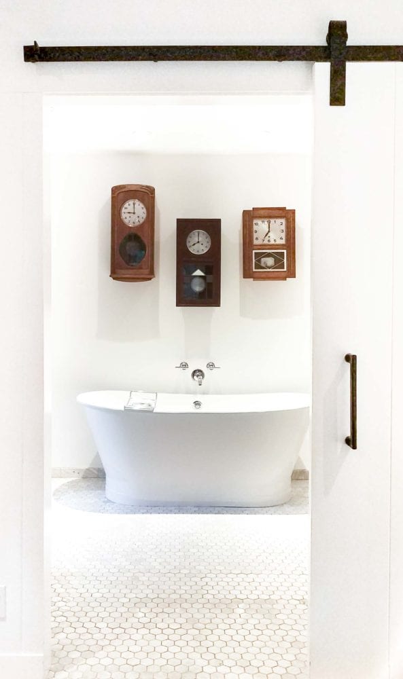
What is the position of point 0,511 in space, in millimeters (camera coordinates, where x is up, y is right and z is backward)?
(-579, -677, -1661)

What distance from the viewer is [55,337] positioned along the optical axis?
395 cm

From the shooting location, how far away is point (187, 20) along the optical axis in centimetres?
161

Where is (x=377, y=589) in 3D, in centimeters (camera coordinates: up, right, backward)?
(-82, 58, -161)

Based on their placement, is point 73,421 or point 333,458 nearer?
point 333,458

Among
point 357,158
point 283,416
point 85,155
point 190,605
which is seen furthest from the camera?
point 85,155

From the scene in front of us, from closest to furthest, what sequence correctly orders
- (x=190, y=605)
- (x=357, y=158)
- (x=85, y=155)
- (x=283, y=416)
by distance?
(x=357, y=158)
(x=190, y=605)
(x=283, y=416)
(x=85, y=155)

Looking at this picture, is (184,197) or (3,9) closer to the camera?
(3,9)

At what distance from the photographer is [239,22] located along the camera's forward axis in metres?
1.61

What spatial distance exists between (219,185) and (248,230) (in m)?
0.49

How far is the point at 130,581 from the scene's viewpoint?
2.38 metres

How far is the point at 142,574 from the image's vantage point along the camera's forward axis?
8.03ft

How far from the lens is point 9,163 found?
5.36ft

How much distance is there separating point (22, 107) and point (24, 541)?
1441 mm

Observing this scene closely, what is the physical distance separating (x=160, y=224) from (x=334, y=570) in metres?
2.96

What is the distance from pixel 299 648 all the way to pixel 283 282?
2638 mm

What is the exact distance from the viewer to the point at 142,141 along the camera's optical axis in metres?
3.65

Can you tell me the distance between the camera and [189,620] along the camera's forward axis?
206 cm

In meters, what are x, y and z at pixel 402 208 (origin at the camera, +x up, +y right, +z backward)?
(0.43, 0.65, -1.60)

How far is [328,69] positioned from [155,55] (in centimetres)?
55

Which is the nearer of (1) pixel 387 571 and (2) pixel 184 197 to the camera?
(1) pixel 387 571

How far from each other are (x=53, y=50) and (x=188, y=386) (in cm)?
271

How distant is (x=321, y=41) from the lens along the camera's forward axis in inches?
63.2
